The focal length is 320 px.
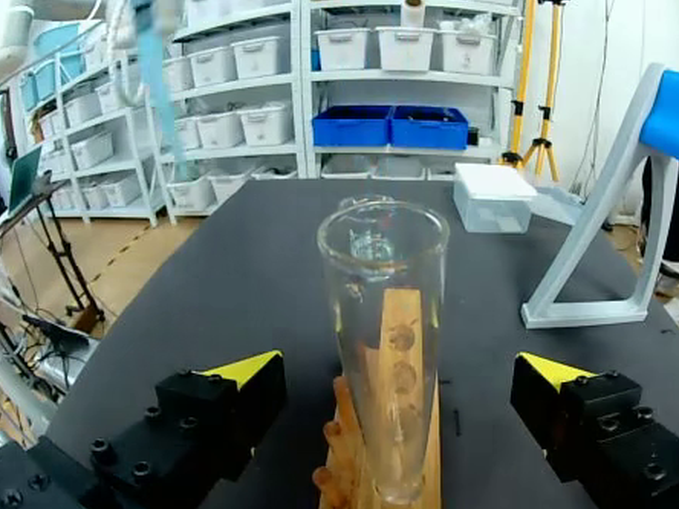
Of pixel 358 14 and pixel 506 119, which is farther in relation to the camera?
pixel 506 119

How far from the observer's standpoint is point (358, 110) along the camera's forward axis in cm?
204.4

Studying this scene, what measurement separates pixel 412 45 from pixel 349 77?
381 mm

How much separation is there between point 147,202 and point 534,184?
2.603 metres

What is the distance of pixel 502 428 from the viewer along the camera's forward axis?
7.72 inches

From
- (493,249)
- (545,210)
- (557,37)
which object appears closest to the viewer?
(493,249)

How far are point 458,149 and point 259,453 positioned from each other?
1.676 metres

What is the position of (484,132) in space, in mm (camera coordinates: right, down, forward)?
(984, -863, 1976)

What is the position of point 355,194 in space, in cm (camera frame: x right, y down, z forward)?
(2.8, -10.9, 58.5)

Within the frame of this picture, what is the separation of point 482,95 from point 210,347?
2.234m

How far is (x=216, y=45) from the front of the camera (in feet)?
6.370

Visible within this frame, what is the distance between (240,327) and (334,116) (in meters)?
1.915

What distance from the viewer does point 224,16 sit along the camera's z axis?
4.801 feet

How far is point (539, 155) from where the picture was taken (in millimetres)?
1574

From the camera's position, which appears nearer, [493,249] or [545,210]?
[493,249]

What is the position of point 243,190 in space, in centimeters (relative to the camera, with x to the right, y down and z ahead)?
(-20.4, -13.1, 65.1)

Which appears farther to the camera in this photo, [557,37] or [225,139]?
[225,139]

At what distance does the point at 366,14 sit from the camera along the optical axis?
5.358 ft

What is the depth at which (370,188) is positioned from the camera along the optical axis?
60.4 centimetres

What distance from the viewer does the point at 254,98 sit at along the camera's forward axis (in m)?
2.122

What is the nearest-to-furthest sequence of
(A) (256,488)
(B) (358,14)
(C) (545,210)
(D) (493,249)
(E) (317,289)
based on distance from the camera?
1. (A) (256,488)
2. (E) (317,289)
3. (D) (493,249)
4. (C) (545,210)
5. (B) (358,14)

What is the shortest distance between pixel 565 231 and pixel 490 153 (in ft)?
4.538

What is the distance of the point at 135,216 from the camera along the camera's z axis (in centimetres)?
237.3
